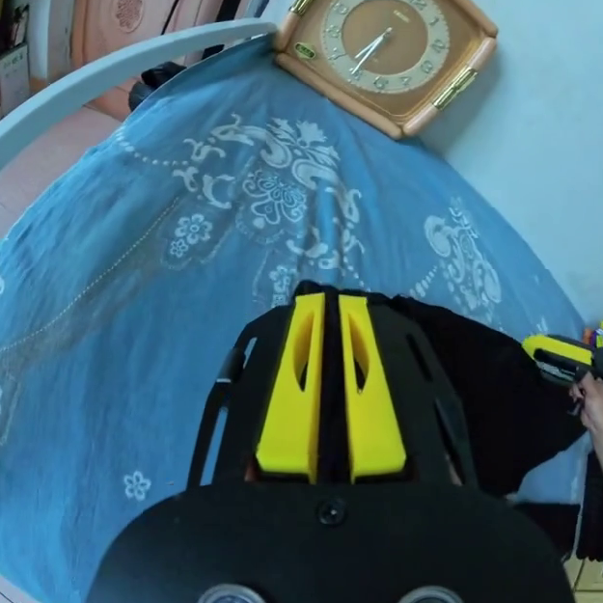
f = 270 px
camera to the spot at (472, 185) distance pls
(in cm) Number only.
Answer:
98
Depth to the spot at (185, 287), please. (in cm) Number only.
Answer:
37
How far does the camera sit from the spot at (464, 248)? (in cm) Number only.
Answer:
73
